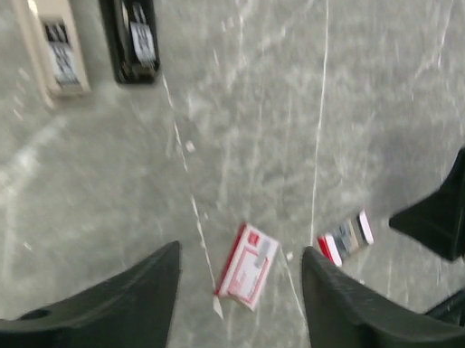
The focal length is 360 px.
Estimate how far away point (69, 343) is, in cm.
6.2
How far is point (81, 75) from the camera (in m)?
0.231
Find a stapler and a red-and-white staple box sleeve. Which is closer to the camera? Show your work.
Stapler: at (129, 36), depth ~ 24.7 cm
Red-and-white staple box sleeve: at (248, 277), depth ~ 31.2 cm
Depths: 24.7 < 31.2
Answer: stapler
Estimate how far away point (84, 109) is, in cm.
26.3
